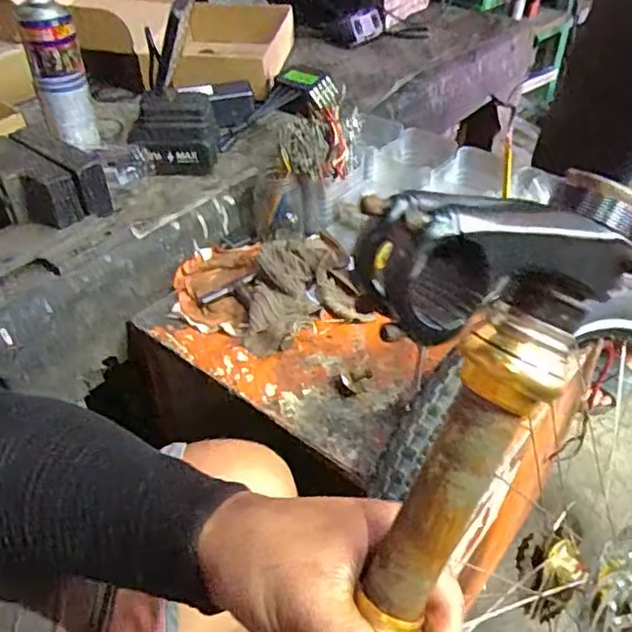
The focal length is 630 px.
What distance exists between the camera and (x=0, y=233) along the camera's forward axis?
2.257 ft

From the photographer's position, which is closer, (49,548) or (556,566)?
(49,548)

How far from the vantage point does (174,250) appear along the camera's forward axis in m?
0.78

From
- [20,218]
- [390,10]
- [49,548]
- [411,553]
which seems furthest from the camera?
[390,10]

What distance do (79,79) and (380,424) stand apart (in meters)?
0.58

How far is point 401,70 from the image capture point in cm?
113.4

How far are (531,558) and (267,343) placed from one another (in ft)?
1.21

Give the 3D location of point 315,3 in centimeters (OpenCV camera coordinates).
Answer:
(-0.1, -68.3, 135.2)

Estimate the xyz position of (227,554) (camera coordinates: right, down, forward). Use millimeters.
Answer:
(-41, 111, 296)

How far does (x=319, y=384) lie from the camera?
669mm

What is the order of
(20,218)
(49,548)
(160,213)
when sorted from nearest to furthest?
(49,548), (20,218), (160,213)

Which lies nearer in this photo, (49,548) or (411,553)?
(411,553)

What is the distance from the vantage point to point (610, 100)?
0.88 meters

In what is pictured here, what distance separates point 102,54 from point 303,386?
0.69m

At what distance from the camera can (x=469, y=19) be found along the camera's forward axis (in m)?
1.33

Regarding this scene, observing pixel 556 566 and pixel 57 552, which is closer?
pixel 57 552

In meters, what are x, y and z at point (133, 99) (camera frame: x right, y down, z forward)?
(-0.297, -0.353, 1.015)

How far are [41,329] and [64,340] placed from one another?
0.03 metres

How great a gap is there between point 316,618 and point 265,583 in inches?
1.08

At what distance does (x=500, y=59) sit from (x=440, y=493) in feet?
3.94

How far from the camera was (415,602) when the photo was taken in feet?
0.89

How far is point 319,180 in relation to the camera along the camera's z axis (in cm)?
80.2

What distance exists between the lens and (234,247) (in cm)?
81.2
